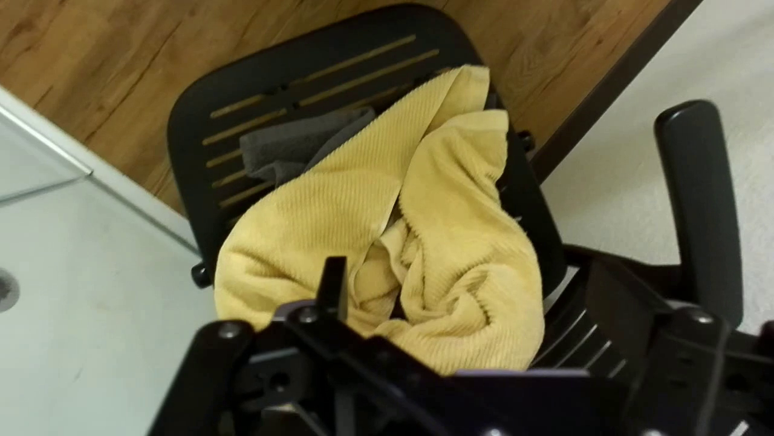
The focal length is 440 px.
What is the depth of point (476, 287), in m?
0.518
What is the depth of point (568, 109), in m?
1.163
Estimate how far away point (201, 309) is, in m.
1.062
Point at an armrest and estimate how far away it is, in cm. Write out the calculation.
Position in the image: (698, 200)
Edges: (674, 220), (736, 211)
Size in pixels = sqrt((736 - 674)^2 + (220 - 211)^2) = 63 px
Real size: about 5.5 cm
Depth = focal length * real size / size in pixels = 440 * 5.5 / 63 = 38.4 cm
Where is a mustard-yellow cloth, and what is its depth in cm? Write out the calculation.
Position in the image: (459, 200)
Edges: (215, 275), (508, 214)
Size in pixels = sqrt((508 - 215)^2 + (275 - 214)^2) = 299 px
Real size: about 37.5 cm
Depth = focal length * real size / size in pixels = 440 * 37.5 / 299 = 55.2 cm
